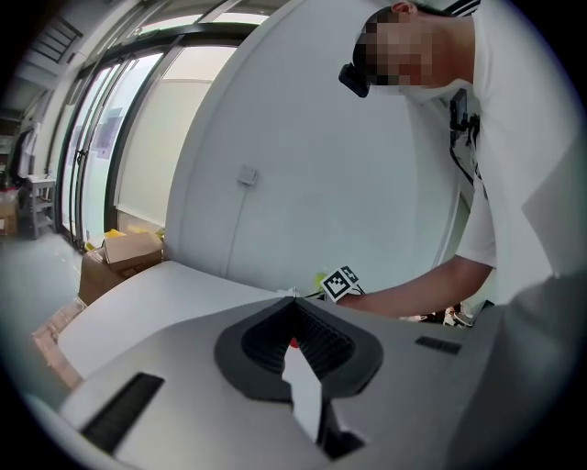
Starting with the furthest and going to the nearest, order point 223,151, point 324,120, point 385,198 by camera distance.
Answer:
point 385,198, point 324,120, point 223,151

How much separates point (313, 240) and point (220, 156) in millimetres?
645

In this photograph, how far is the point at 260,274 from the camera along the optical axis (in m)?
0.745

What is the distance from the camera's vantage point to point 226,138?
1.822ft

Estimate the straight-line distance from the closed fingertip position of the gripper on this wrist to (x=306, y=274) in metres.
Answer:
0.722

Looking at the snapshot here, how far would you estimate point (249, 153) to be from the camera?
23.62 inches

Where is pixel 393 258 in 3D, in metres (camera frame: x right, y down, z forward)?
(0.795, 0.196, 0.954)

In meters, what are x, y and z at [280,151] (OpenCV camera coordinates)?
(-0.069, -0.408, 0.629)

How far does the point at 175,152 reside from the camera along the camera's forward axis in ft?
1.765

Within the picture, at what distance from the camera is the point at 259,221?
2.245 ft

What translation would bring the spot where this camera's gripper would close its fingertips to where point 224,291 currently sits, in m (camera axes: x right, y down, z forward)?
(-0.301, 0.190, 0.413)

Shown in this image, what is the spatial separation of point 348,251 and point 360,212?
251 mm

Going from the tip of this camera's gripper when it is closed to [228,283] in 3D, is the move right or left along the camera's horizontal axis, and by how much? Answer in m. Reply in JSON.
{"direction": "left", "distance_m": 0.308}

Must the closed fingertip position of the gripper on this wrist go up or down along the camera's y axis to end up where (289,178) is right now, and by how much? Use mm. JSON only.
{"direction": "up", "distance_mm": 332}

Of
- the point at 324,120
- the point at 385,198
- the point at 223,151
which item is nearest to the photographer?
the point at 223,151

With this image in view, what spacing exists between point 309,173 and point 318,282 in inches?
21.04

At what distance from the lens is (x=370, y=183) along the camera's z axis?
0.765 m

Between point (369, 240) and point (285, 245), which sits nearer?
point (285, 245)

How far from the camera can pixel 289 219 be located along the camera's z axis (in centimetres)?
71.4

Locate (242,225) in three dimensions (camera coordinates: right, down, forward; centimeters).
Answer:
(-25.9, -4.3, 67.1)

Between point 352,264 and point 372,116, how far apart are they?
3.305 feet

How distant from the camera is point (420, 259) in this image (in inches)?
42.30

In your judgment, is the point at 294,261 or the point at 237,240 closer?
the point at 237,240

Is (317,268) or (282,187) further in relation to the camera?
(317,268)

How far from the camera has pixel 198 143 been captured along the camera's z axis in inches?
20.51

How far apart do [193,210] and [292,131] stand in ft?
2.088

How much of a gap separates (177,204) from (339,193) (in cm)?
85.9
